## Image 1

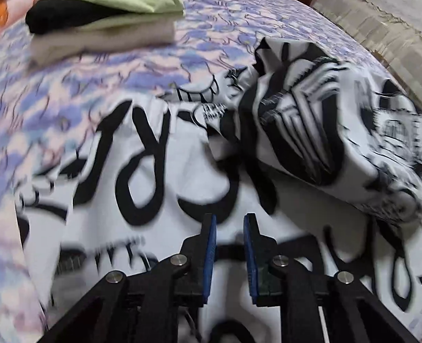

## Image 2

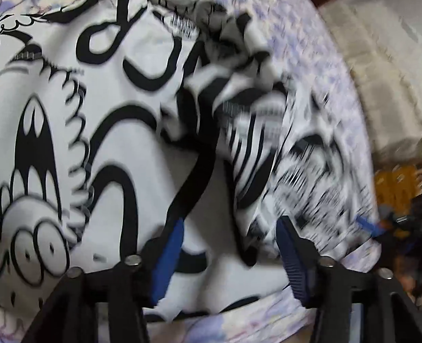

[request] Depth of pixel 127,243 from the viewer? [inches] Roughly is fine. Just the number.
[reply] 5
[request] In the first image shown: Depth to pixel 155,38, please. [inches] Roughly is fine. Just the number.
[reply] 10
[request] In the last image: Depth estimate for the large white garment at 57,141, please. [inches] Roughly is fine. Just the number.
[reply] 4
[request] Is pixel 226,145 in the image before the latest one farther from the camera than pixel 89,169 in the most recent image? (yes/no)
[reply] yes
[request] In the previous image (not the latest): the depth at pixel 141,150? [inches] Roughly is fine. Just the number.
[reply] 6
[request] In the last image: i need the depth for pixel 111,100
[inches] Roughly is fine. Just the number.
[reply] 5
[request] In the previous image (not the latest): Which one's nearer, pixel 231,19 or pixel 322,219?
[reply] pixel 322,219
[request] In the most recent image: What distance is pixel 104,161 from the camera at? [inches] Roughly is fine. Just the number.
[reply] 5
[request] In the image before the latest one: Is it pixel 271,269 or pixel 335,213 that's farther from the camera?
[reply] pixel 335,213
